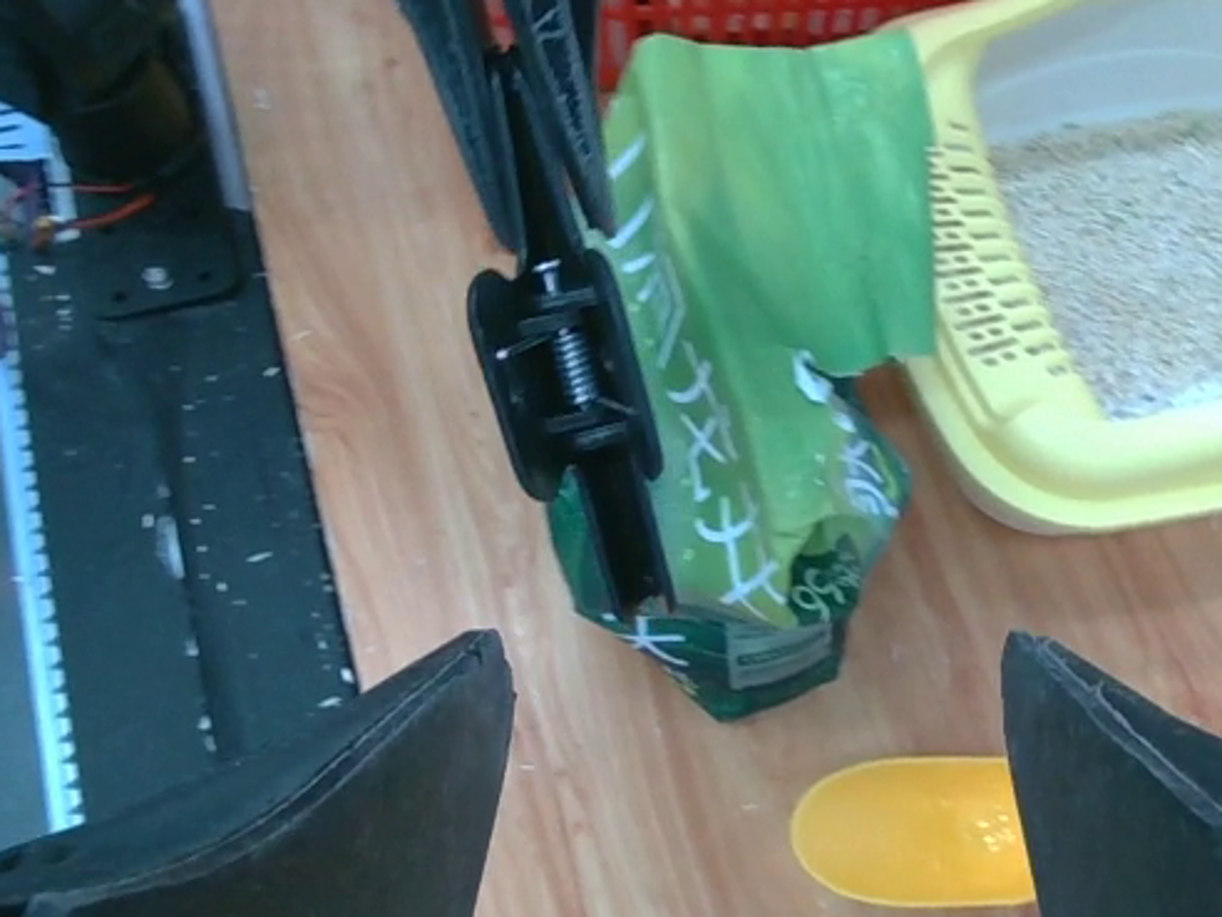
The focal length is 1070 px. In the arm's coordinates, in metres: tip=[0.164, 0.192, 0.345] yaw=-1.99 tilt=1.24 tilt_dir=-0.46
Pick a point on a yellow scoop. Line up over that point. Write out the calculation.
Yellow scoop: at (907, 823)
Where the gripper would land: (669, 845)
Gap right in the image ≈ 0.099 m
Gap up in the image ≈ 0.007 m
Image right, in the arm's axes = (cos(yaw), sin(yaw)) = (cos(-1.99), sin(-1.99)) = (-0.407, -0.913)
Image up, in the arm's axes = (-sin(yaw), cos(yaw)) = (0.913, -0.407)
Move = gap right × image right + gap up × image up = 0.099 × (-0.407, -0.913) + 0.007 × (0.913, -0.407) = (-0.034, -0.093) m
Goal = tip + move = (0.164, 0.192) + (-0.034, -0.093) = (0.130, 0.099) m
Length of the move = √((-0.034)² + (-0.093)²) = 0.099 m
Lined up before the move (within 0.02 m)? 0.099 ≥ 0.02, so no
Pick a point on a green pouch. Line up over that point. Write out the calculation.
Green pouch: at (768, 140)
Where the gripper would land: (669, 845)
Gap right in the image ≈ 0.024 m
Gap up in the image ≈ 0.220 m
Image right, in the arm's axes = (cos(yaw), sin(yaw)) = (cos(-1.99), sin(-1.99)) = (-0.407, -0.913)
Image up, in the arm's axes = (-sin(yaw), cos(yaw)) = (0.913, -0.407)
Move = gap right × image right + gap up × image up = 0.024 × (-0.407, -0.913) + 0.220 × (0.913, -0.407) = (0.191, -0.111) m
Goal = tip + move = (0.164, 0.192) + (0.191, -0.111) = (0.355, 0.081) m
Length of the move = √(0.191² + (-0.111)²) = 0.221 m
Lined up before the move (within 0.02 m)? 0.221 ≥ 0.02, so no
